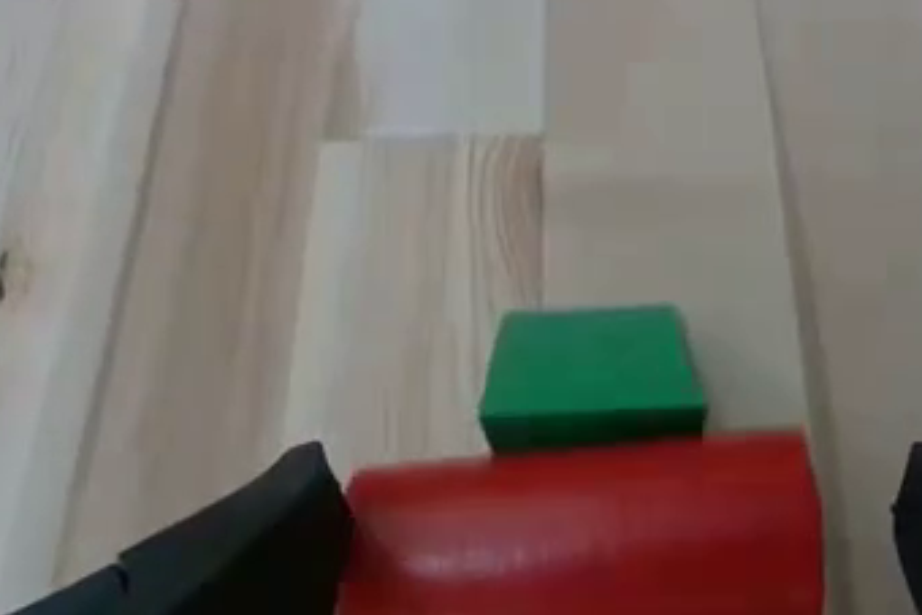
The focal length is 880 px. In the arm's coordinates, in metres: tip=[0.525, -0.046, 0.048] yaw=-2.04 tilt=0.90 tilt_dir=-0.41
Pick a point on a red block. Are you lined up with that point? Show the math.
Red block: pixel (578, 556)
Going straight down, the gripper lands at: (618, 507)
Offset right in the image ≈ -0.005 m
Offset up in the image ≈ -0.006 m
Image right, in the arm's axes = (cos(yaw), sin(yaw)) = (cos(-2.04), sin(-2.04)) = (-0.452, -0.892)
Image up, in the arm's axes = (-sin(yaw), cos(yaw)) = (0.892, -0.452)
Move = offset right · image right + offset up · image up = -0.005 · (-0.452, -0.892) + (-0.006) · (0.892, -0.452) = (-0.003, 0.007) m
New position = tip + move = (0.525, -0.046) + (-0.003, 0.007) = (0.522, -0.039) m
Length of the move = √((-0.003)² + 0.007²) = 0.008 m
Lined up (within 0.02 m)? 0.008 < 0.02, so yes
